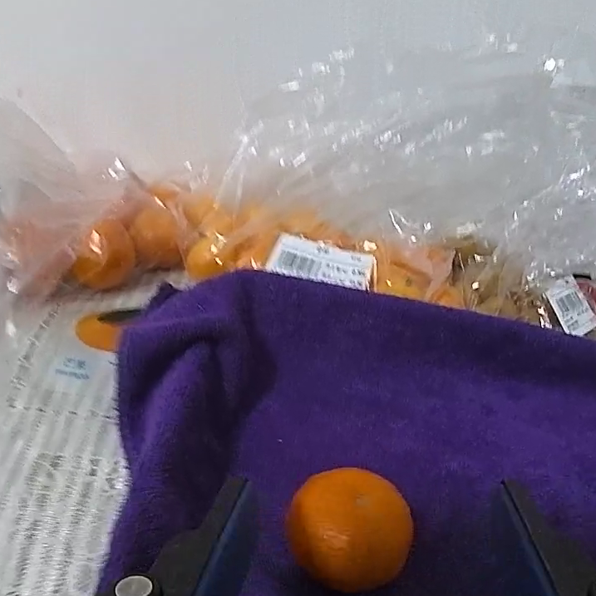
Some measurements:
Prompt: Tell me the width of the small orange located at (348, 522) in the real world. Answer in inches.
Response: Approximately 1.5 inches

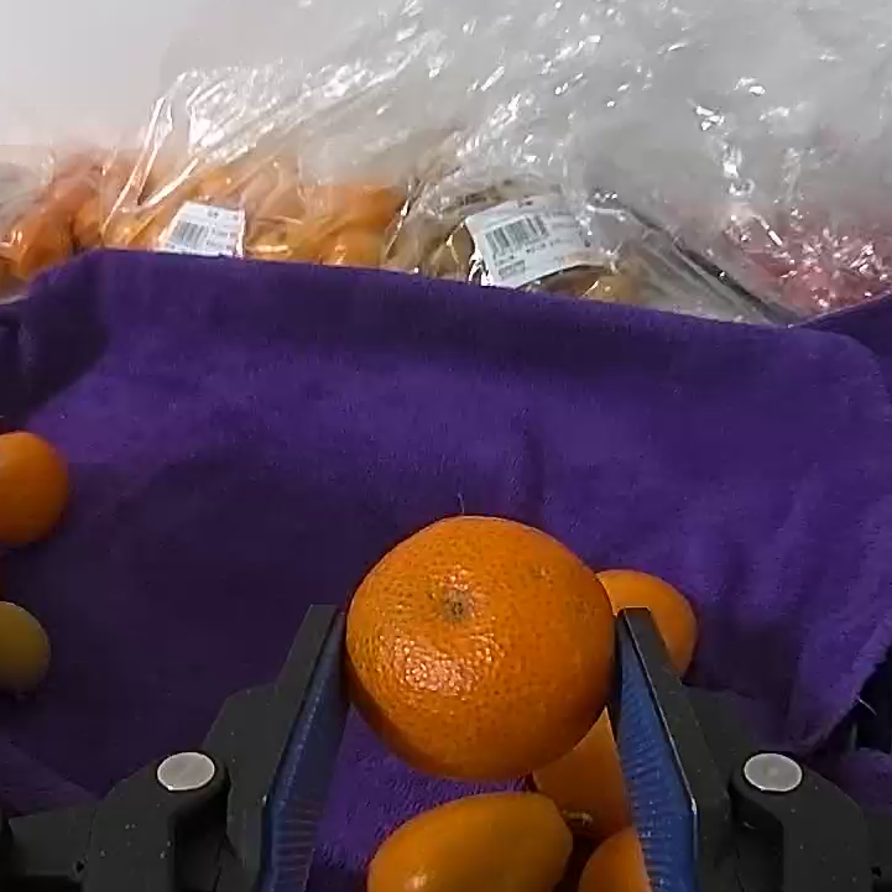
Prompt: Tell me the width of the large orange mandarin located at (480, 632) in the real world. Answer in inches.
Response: Approximately 1.5 inches

